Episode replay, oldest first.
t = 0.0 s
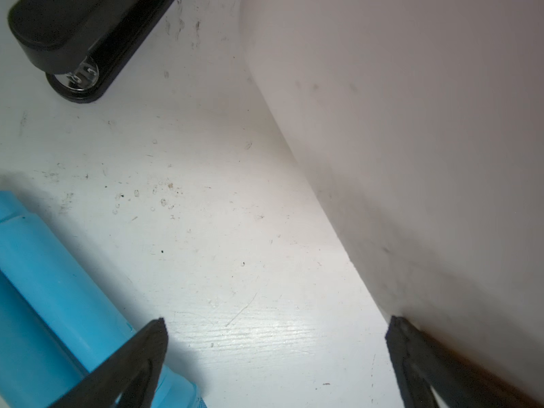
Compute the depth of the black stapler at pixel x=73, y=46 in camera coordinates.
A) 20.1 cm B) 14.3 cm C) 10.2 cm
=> B)
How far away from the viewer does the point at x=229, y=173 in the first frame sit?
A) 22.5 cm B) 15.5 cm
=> A)
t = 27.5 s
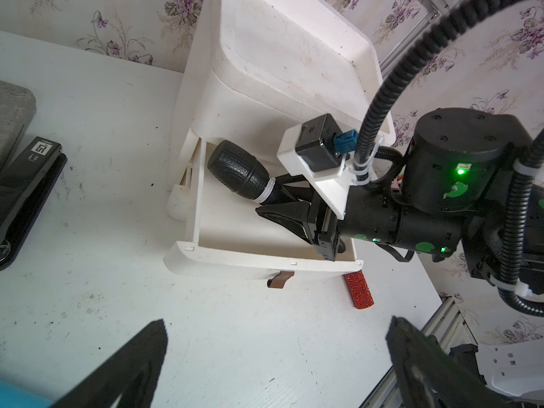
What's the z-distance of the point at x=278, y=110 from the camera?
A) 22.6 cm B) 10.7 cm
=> A)
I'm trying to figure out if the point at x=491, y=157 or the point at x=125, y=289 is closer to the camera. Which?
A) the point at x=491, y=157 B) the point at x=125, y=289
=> A)
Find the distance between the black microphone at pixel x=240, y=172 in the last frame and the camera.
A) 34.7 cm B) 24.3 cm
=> B)
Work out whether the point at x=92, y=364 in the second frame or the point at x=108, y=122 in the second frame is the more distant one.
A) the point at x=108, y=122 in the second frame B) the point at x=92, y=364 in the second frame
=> A)
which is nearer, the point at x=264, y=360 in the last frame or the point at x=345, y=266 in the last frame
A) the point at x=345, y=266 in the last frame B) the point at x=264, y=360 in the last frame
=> A)
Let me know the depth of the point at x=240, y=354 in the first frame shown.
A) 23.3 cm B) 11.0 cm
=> A)
